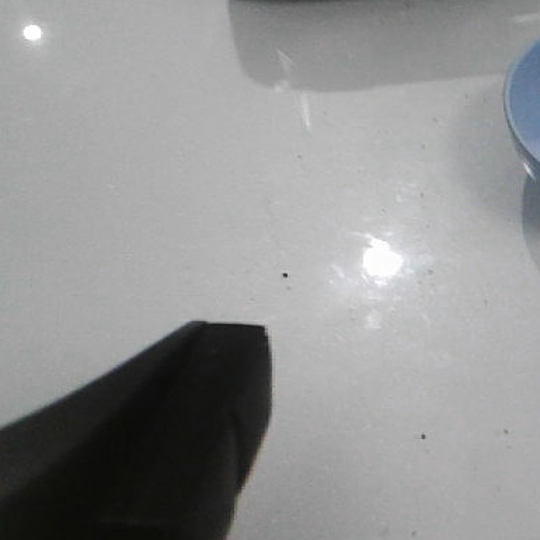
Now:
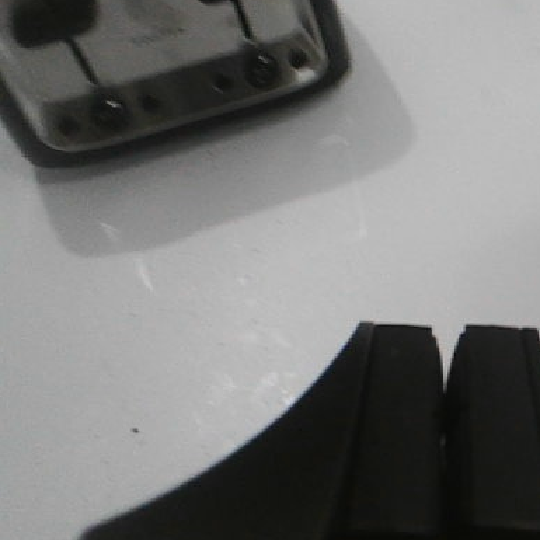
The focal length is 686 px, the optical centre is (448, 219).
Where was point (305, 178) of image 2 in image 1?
[500, 57]
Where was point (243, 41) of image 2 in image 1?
out of view
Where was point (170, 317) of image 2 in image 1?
[337, 170]
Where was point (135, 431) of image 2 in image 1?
[284, 275]
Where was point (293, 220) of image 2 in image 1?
[480, 101]
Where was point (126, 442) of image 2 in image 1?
[274, 284]
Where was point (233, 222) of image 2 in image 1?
[417, 86]
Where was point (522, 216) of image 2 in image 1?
out of view
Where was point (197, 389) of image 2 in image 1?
[351, 251]
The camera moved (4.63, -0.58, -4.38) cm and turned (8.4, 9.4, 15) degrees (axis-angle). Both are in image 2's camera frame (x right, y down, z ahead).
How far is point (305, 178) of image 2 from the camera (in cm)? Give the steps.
In image 1: (500, 57)
Lens distortion: small
Without the rotation = (500, 57) rotated by (-8.4, -9.4, -15) degrees = (358, 166)
Parallax in x = 358 - 305 = 53 px
Pixels from centre = 358 - 448 = -90 px
Depth = (focal length * move right - pixels from centre * move ahead) / parallax = (686 * 4.63 - (-90) * (-4.38)) / 53 = (3176.18 - 394.2) / 53 = 2781.98 / 53 = 52.5 cm
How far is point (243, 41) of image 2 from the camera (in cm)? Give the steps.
In image 1: out of view, so can't triangulate
Depth: about 52.0 cm
